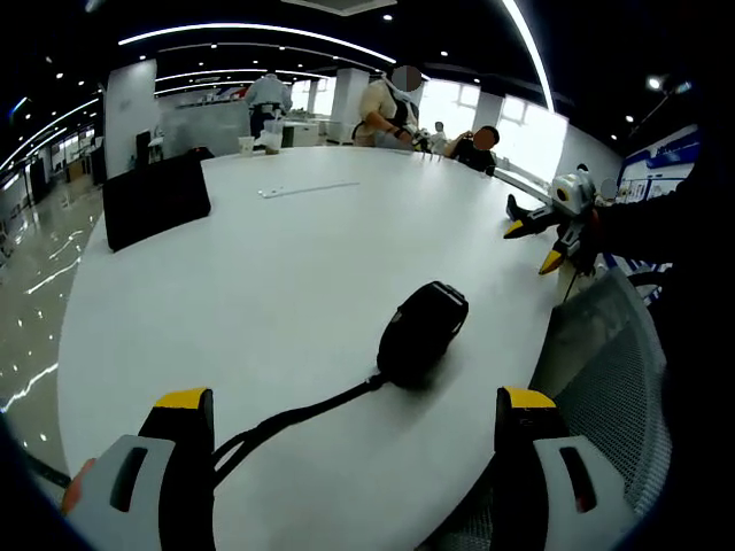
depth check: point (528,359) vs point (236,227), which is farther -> point (236,227)
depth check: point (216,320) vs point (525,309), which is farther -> point (525,309)
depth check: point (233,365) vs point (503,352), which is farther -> point (503,352)
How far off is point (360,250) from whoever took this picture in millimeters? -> 397
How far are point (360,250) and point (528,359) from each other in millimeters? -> 308
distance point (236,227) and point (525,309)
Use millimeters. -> 532
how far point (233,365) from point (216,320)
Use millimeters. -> 66
